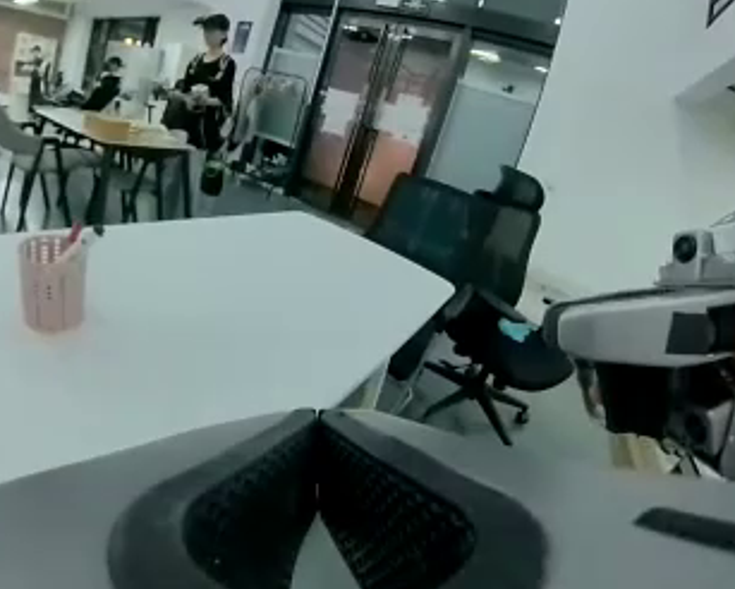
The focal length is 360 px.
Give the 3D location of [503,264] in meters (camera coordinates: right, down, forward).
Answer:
(0.648, -0.130, 1.698)

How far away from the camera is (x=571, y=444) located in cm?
190.3

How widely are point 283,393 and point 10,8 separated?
21.509ft

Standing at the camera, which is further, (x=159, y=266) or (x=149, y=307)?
(x=159, y=266)

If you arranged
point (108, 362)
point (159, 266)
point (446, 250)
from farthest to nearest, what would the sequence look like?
point (446, 250), point (159, 266), point (108, 362)

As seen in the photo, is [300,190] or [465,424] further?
[300,190]

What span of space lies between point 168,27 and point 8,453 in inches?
251.54

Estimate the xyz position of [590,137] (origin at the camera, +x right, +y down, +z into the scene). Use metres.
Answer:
(2.090, -1.356, 2.929)

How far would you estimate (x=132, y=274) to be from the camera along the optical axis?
546mm

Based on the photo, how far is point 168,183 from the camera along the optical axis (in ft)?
6.46

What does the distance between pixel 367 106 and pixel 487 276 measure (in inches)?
124.69

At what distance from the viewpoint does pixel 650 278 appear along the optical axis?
3001 mm

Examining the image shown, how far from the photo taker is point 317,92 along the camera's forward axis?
4052 mm

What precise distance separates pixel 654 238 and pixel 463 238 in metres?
2.61

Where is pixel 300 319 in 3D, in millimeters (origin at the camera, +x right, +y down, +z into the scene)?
(-116, 46, 633)

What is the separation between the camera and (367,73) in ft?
12.53

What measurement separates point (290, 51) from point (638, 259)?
467.3cm

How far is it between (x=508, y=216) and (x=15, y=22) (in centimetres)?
656.7

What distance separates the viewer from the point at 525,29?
10.054 feet

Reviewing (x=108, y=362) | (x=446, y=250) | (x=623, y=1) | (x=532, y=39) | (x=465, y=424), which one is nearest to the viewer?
(x=108, y=362)

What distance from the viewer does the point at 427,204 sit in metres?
1.57

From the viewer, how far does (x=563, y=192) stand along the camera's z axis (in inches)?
123.80

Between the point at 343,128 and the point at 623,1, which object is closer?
the point at 623,1
